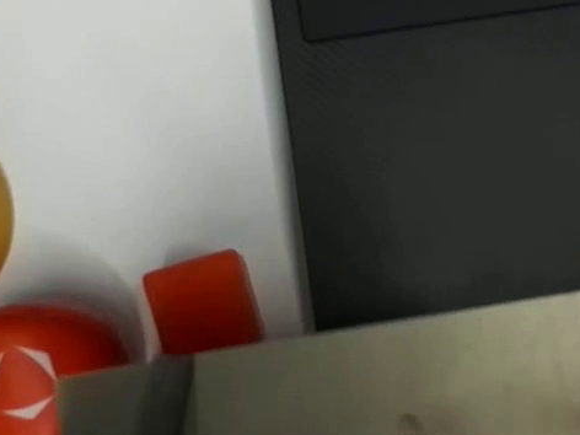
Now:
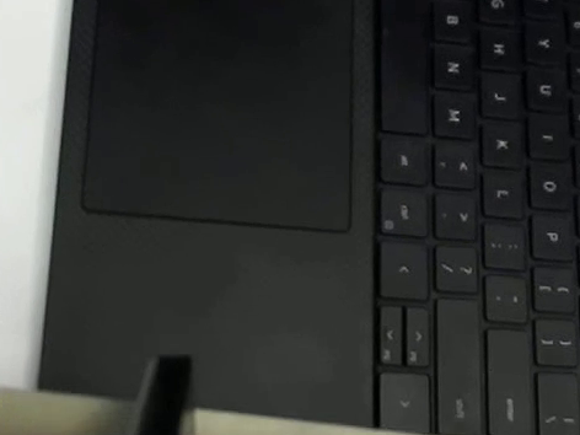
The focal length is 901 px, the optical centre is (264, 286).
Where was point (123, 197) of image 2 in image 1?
[342, 19]
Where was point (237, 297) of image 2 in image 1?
[479, 98]
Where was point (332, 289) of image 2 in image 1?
[579, 68]
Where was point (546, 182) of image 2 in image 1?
out of view
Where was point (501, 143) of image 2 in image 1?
out of view
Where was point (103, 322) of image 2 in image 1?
[349, 151]
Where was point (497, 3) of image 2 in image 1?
out of view
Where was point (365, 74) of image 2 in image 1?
out of view
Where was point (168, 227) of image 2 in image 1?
[394, 40]
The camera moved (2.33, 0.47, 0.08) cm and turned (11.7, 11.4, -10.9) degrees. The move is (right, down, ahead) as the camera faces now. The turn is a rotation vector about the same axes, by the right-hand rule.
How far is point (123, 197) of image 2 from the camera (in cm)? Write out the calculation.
In image 1: (342, 19)
Lens distortion: small
Without the rotation = (342, 19) rotated by (-11.7, -11.4, 10.9) degrees = (193, 212)
Shift in x = 193 − 123 = 70 px
Pixels from centre = 193 − 264 = -71 px
Depth = (focal length × move right − pixels from centre × move ahead) / shift = (901 × 2.33 − (-71) × 0.08) / 70 = (2099.33 − (-5.68)) / 70 = 2105.01 / 70 = 30.1 cm
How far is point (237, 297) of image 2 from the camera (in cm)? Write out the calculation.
In image 1: (479, 98)
Lens distortion: small
Without the rotation = (479, 98) rotated by (-11.7, -11.4, 10.9) degrees = (307, 312)
Shift in x = 307 − 237 = 70 px
Pixels from centre = 307 − 264 = 43 px
Depth = (focal length × move right − pixels from centre × move ahead) / shift = (901 × 2.33 − 43 × 0.08) / 70 = (2099.33 − 3.44) / 70 = 2095.89 / 70 = 29.9 cm
